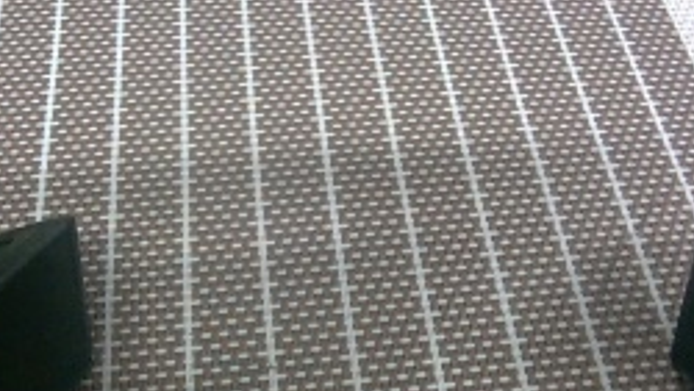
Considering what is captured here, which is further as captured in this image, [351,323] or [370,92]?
[370,92]

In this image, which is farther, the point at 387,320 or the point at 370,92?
the point at 370,92

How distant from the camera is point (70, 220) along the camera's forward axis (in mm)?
81

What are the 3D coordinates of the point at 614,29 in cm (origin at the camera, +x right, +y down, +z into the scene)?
(5.6, -3.5, 12.8)

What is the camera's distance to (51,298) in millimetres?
74

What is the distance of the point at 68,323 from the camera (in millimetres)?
77

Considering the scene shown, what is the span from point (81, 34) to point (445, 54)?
0.074 m

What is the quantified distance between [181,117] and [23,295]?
52 millimetres

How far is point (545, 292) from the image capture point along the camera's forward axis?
10.0 cm

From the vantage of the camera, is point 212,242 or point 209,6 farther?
point 209,6

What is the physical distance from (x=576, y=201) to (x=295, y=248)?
0.051 meters

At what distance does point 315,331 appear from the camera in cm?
9.5

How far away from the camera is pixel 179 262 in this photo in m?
0.100

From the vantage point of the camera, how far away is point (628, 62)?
124mm

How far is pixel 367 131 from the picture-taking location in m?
0.114

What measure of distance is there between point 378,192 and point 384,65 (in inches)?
1.13

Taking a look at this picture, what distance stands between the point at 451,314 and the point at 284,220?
32 millimetres

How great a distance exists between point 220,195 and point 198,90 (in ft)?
0.078

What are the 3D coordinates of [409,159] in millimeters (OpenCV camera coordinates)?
(11, -6, 111)

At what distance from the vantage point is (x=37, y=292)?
71mm

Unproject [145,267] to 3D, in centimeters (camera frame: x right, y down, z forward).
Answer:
(-3.4, 1.2, 9.9)
